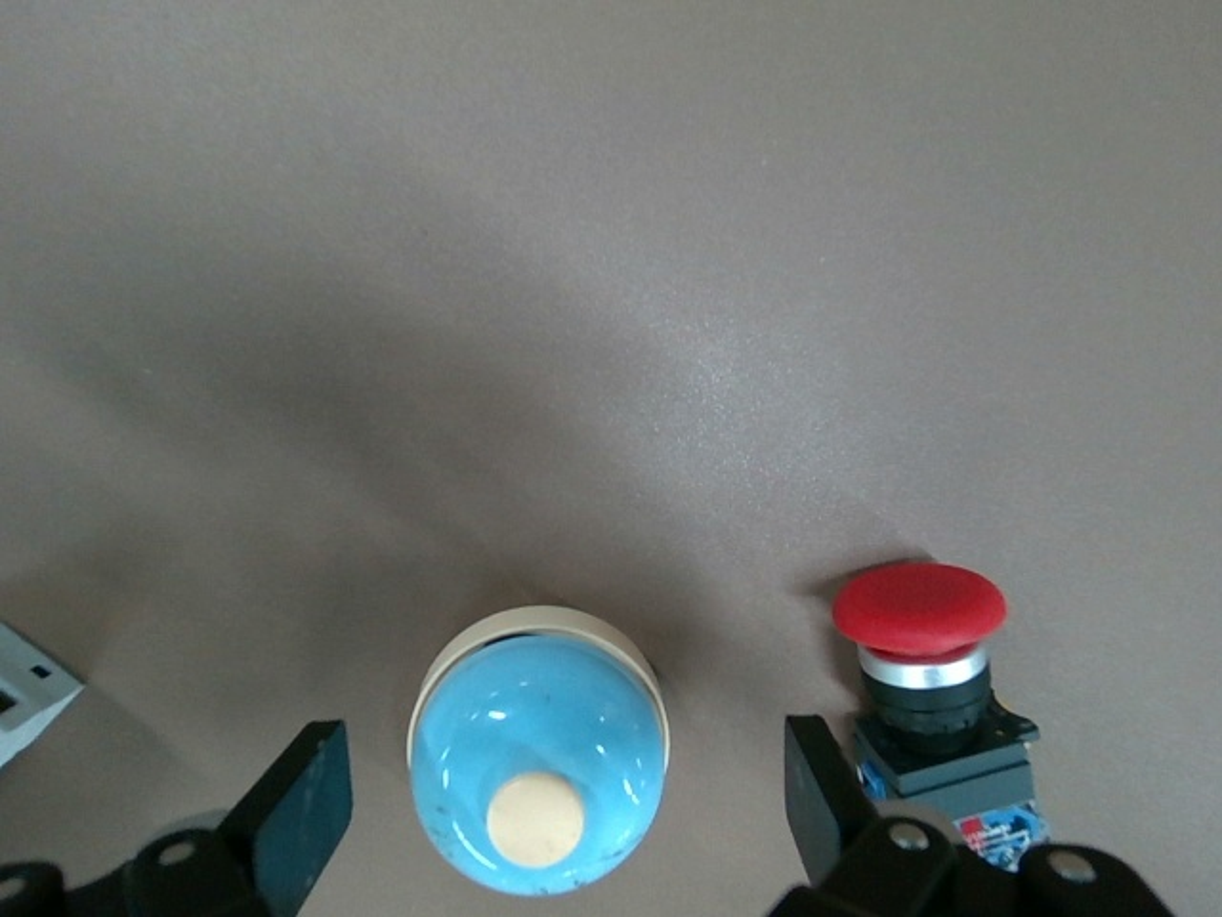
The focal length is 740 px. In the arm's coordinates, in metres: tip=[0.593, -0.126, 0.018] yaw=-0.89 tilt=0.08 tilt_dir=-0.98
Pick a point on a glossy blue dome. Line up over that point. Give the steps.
Glossy blue dome: at (531, 705)
Where the gripper would land: (566, 730)
Gap right in the image ≈ -0.007 m
Gap up in the image ≈ 0.008 m
Image right, in the arm's axes = (cos(yaw), sin(yaw)) = (cos(-0.89), sin(-0.89)) = (0.629, -0.777)
Image up, in the arm's axes = (-sin(yaw), cos(yaw)) = (0.777, 0.629)
Move = gap right · image right + gap up · image up = -0.007 · (0.629, -0.777) + 0.008 · (0.777, 0.629) = (0.002, 0.010) m
Target = tip + move = (0.593, -0.126) + (0.002, 0.010) = (0.595, -0.116) m
Length of the move = √(0.002² + 0.010²) = 0.010 m
Lined up already (within 0.02 m)? 0.010 < 0.02, so yes
